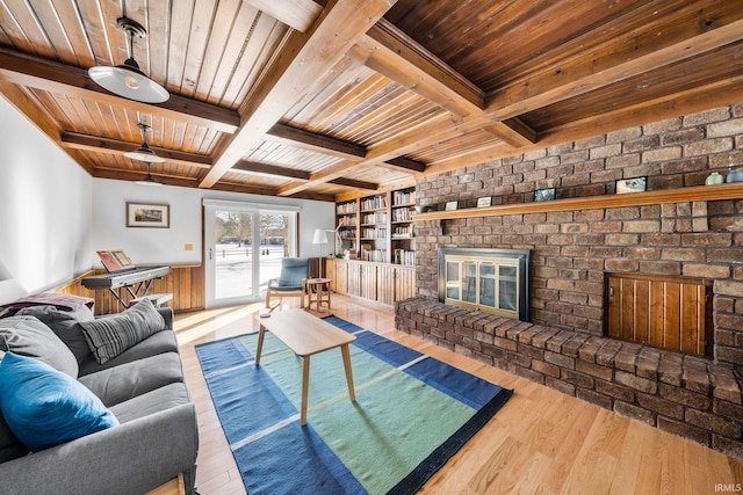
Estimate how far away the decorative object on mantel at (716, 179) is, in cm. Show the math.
Edges: (704, 180), (725, 178)
Physical size ≈ 14.4 cm
Apparent size = √((725 - 704)² + (180 - 178)²) = 21 px
Focal length ≈ 280 px
Distance = focal length × physical size / apparent size = 280 × 14.4 / 21 = 192.0 cm
